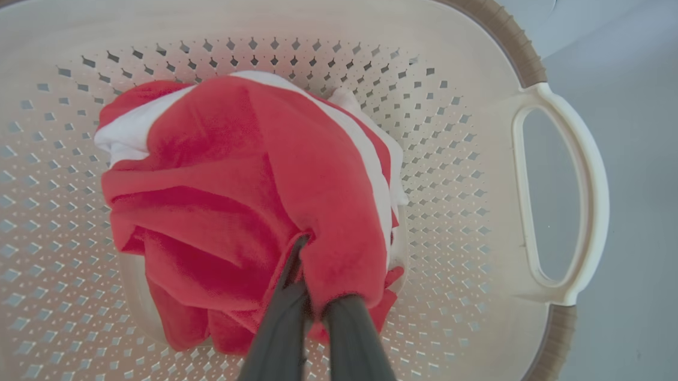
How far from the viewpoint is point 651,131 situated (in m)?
0.452

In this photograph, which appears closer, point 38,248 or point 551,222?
point 38,248

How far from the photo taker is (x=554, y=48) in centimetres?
40.4

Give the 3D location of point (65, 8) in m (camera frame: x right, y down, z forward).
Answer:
(-0.149, -0.100, 0.152)

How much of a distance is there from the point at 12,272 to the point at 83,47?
0.154 m

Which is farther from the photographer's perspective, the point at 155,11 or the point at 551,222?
the point at 551,222

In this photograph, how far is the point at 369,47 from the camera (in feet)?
0.644

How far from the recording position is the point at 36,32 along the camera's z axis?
0.156m

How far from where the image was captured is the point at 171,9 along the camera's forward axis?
17.4 centimetres

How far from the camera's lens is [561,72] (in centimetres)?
40.5

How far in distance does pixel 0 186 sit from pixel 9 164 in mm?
16

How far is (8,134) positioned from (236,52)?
0.523ft

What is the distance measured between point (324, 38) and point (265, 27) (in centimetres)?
3.9

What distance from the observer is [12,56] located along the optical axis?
0.528 feet

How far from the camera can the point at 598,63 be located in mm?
429

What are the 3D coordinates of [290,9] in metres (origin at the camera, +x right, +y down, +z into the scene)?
(-0.030, -0.112, 0.186)

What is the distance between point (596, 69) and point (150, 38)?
548 millimetres

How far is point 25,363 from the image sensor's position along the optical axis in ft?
0.492

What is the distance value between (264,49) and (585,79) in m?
0.450

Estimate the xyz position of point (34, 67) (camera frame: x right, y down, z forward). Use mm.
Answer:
(-188, -77, 170)

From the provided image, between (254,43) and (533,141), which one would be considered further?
(533,141)
